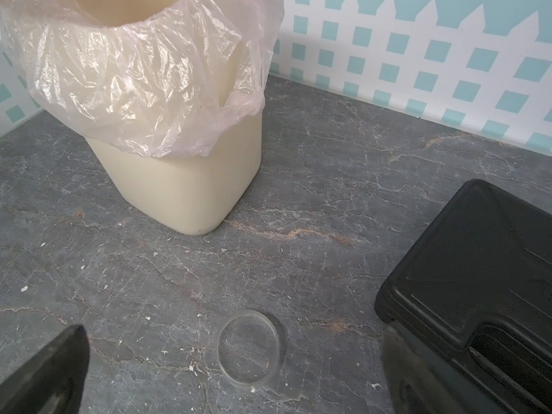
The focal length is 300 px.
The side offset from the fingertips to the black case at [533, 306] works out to 247 mm right.
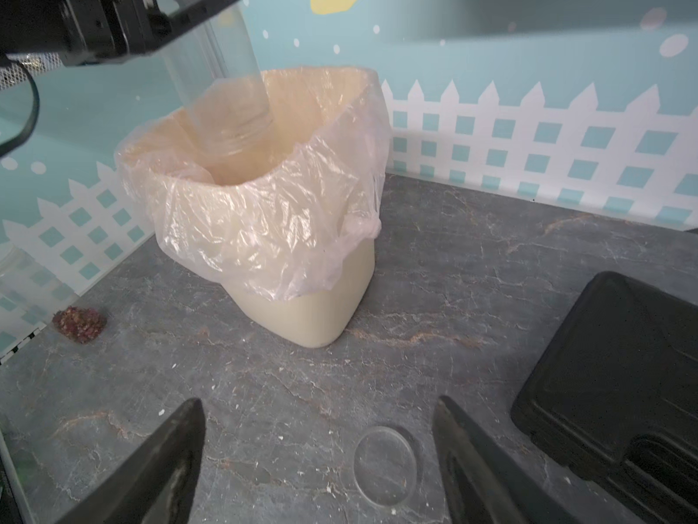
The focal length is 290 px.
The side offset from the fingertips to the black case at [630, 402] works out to 254 mm right.
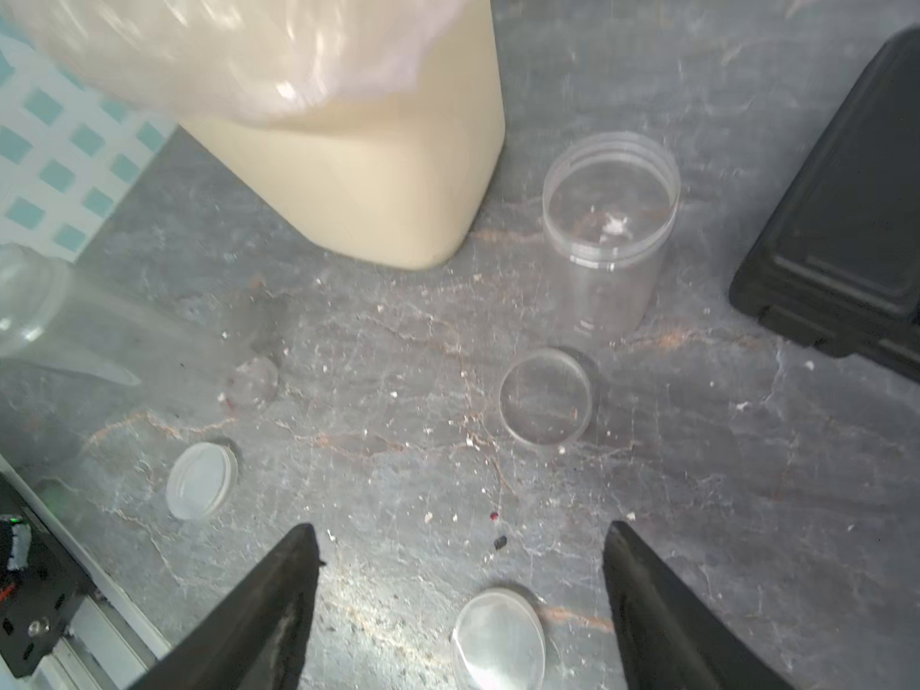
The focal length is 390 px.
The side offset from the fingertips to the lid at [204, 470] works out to 213 mm left.
